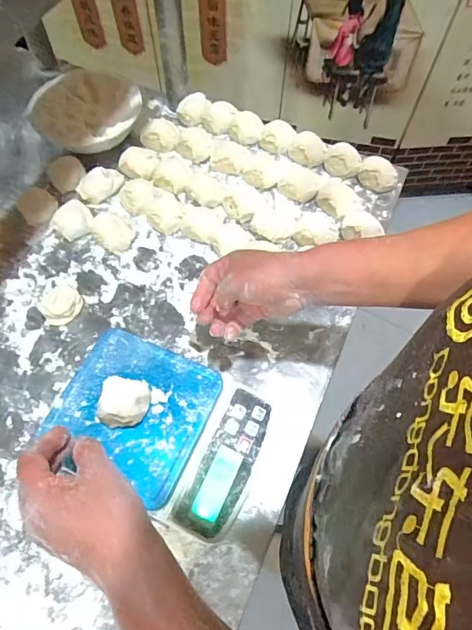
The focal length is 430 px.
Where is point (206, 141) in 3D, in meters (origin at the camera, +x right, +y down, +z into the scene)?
(-0.043, -0.249, 0.624)

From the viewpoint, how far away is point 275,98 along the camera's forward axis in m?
1.184

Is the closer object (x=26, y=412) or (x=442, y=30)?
(x=26, y=412)

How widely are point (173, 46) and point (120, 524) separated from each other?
57.9 centimetres

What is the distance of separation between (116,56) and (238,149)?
0.700 meters

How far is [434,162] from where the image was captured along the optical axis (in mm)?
1440

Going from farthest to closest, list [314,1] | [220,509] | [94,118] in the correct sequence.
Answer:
[314,1], [94,118], [220,509]

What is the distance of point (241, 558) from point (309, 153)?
53.2cm

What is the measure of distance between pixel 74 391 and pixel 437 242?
366 millimetres

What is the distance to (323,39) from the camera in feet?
3.426

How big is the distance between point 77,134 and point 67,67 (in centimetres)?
18.8

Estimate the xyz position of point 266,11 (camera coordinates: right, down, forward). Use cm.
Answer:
(6.8, -68.4, 97.7)

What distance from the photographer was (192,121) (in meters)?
0.650

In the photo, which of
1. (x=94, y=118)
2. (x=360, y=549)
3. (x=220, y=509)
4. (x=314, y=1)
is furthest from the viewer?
(x=314, y=1)

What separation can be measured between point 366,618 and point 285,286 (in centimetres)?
25.4

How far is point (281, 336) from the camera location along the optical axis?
530 millimetres

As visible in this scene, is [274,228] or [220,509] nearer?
[220,509]

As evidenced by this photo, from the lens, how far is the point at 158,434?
16.83 inches

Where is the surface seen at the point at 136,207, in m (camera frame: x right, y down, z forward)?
(-0.134, -0.144, 0.581)

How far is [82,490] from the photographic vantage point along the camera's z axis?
0.290 meters

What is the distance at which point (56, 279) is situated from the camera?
1.787 ft

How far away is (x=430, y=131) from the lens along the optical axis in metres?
1.325

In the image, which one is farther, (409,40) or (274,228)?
(409,40)
